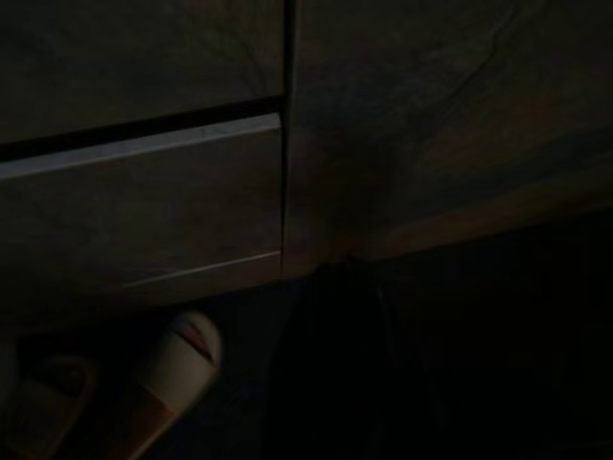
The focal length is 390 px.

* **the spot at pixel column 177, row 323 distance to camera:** 0.571 metres.
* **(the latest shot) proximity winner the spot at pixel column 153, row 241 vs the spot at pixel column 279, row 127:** The spot at pixel column 279, row 127.
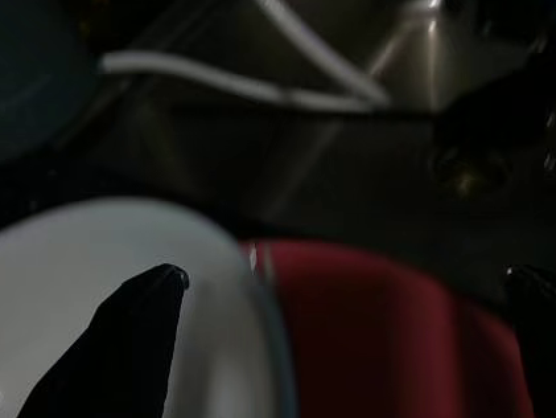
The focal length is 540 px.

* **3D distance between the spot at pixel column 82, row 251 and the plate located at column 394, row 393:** 0.109 metres.
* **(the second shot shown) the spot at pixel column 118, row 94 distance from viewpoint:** 0.363 metres.
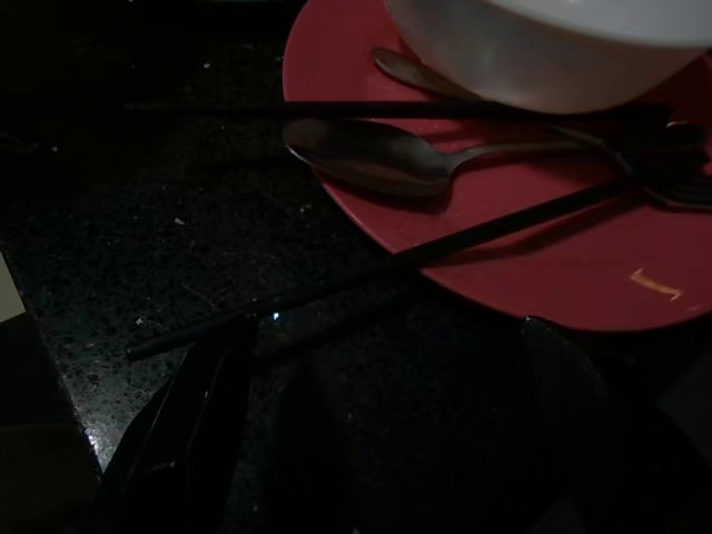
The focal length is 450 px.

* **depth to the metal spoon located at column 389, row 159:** 0.159 metres.
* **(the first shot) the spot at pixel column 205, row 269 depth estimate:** 0.448 metres.
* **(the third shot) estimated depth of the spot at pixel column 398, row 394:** 0.136 metres.
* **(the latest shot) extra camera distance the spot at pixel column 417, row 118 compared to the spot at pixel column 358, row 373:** 0.036 metres.
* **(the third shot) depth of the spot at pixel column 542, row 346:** 0.099 metres.
